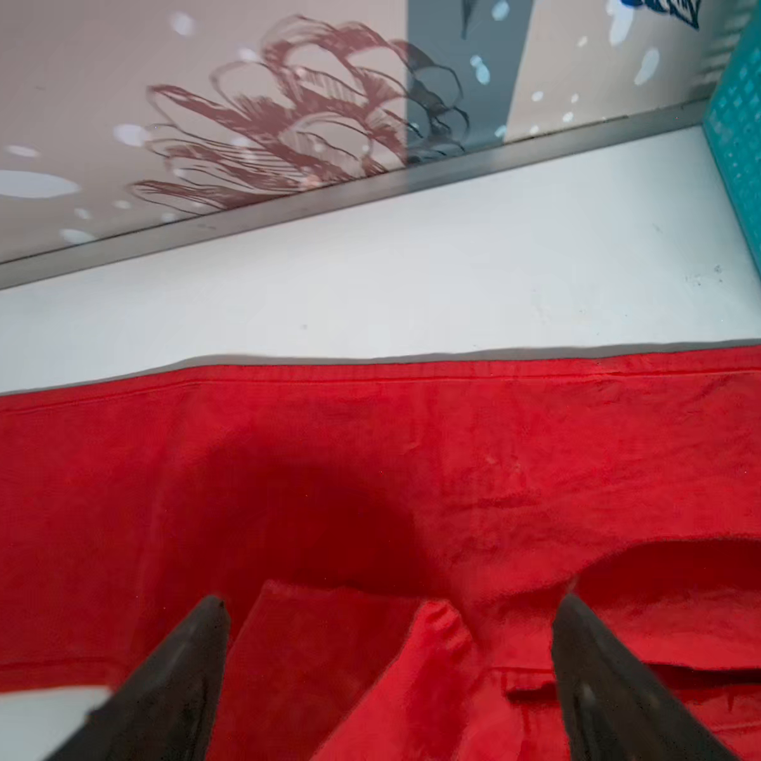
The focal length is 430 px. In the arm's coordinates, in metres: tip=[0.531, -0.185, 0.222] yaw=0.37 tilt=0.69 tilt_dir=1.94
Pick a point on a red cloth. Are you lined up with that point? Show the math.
Red cloth: at (758, 498)
Spot straight below the gripper: (380, 522)
Offset right in the picture ≈ 0.262 m
Offset up in the picture ≈ 0.014 m
Picture right, in the arm's axes = (cos(yaw), sin(yaw)) = (cos(0.37), sin(0.37)) = (0.932, 0.362)
Picture up, in the arm's axes = (-sin(yaw), cos(yaw)) = (-0.362, 0.932)
Move = offset right × picture right + offset up × picture up = 0.262 × (0.932, 0.362) + 0.014 × (-0.362, 0.932) = (0.239, 0.108) m
New position = tip + move = (0.531, -0.185) + (0.239, 0.108) = (0.770, -0.077) m
Distance to move = √(0.239² + 0.108²) = 0.262 m
Lined up (within 0.02 m)? 0.262 ≥ 0.02, so no
